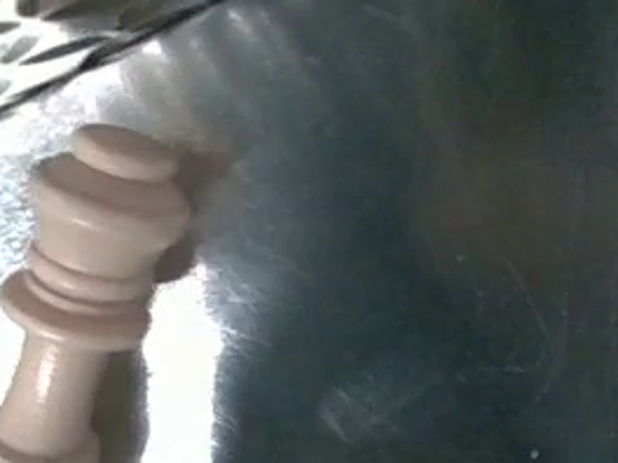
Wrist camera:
Q: What is the distance between the point at (392, 401) and the point at (441, 330), measured point to point, in millimetres? A rough figure will do.
A: Straight line: 10 mm.
Q: The point at (457, 19) is how far from the camera, in millimetres? A rough figure will do.
A: 93 mm or so.
Q: What is the depth value of the point at (441, 330), in millimetres? A rough figure will do.
A: Around 98 mm.
Q: how far away is the point at (537, 358) from the camera in this shot
(Unit: millimetres) A rough figure will do.
A: About 96 mm from the camera.
Q: From this vantage point, how far off is the point at (392, 401), in millimetres? A rough figure will do.
A: That's 101 mm.
